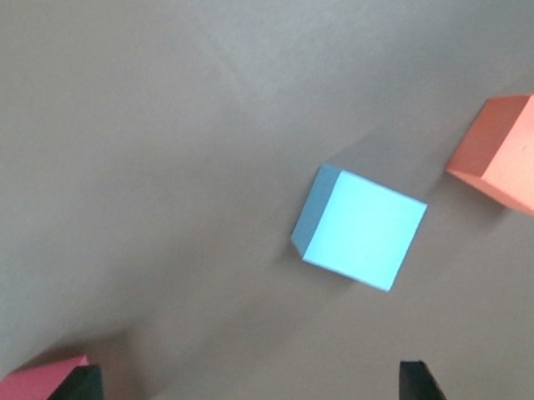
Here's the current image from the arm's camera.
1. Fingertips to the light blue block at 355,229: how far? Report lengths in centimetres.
16.1 centimetres
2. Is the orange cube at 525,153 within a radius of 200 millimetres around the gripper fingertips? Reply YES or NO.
NO
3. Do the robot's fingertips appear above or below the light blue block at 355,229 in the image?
below
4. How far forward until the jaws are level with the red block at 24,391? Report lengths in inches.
6.2 inches
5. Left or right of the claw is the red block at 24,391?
left
